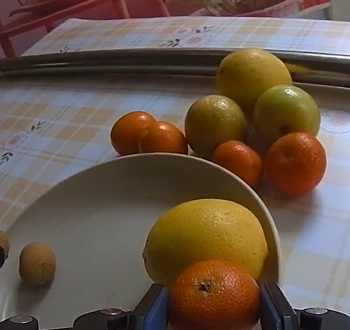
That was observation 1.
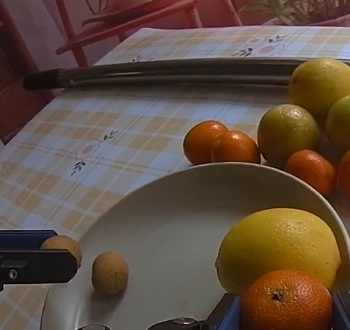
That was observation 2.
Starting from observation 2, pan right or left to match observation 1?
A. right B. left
A
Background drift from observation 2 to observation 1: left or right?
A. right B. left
B
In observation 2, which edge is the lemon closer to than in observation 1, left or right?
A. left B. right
B
